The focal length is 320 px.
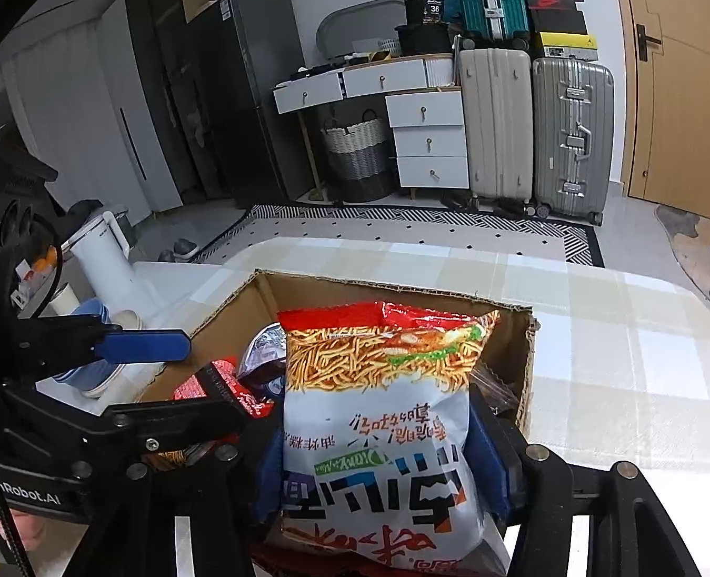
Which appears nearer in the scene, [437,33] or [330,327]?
[330,327]

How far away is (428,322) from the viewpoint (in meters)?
0.10

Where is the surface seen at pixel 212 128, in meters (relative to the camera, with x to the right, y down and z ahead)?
(-0.994, -1.111, 1.884)

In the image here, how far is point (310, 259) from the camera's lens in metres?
0.45

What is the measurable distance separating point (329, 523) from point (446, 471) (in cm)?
3.5

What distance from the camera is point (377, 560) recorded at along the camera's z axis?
6.2 centimetres

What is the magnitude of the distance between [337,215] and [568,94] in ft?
4.17

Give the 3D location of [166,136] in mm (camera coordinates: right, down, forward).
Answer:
(-1626, -1305, 2191)

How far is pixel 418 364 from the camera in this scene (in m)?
0.09

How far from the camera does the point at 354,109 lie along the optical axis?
1.68m

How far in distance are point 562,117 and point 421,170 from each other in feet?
2.40

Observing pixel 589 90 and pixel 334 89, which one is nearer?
pixel 589 90

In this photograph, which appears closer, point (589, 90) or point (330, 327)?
point (330, 327)

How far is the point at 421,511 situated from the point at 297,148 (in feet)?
6.80

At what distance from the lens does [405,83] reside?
4.070ft

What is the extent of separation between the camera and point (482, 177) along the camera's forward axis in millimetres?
1349

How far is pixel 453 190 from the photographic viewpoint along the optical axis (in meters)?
1.50

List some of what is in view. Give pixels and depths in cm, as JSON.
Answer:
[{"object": "white kettle", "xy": [108, 262], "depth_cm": 74.4}]
